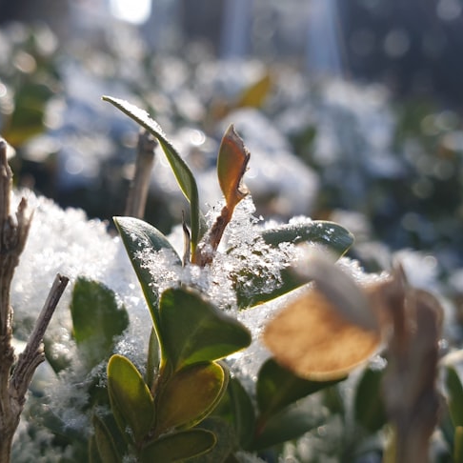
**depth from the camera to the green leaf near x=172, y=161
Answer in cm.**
14.1 cm

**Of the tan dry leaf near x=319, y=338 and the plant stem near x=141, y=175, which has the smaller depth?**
the tan dry leaf

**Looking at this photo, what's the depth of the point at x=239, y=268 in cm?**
14.2 cm

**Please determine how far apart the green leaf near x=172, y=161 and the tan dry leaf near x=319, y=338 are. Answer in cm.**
3.8 cm

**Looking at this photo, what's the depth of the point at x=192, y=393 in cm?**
13.8 cm

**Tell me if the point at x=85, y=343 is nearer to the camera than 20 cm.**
yes

